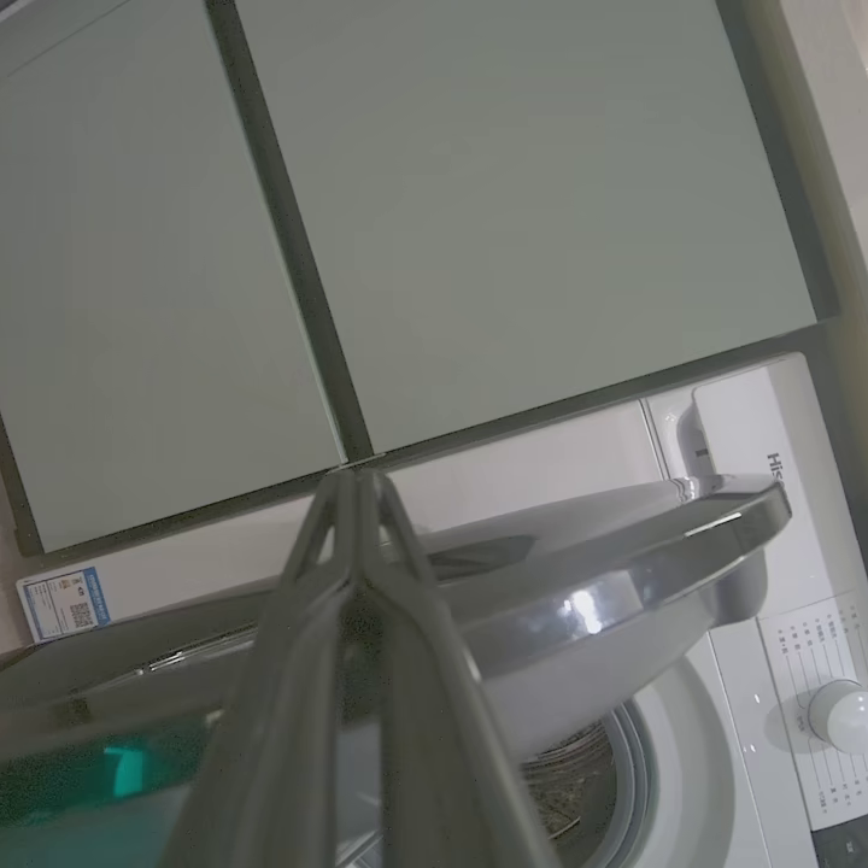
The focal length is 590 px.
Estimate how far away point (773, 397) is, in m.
0.487
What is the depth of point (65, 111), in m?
0.613
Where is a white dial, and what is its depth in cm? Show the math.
Location: (848, 709)
Edge pixels: (831, 743), (867, 689)
Size in pixels = sqrt((867 - 831)^2 + (743 - 689)^2) = 65 px
Real size: about 5.4 cm
Distance = focal length * real size / size in pixels = 590 * 5.4 / 65 = 49.0 cm
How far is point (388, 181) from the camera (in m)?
0.520
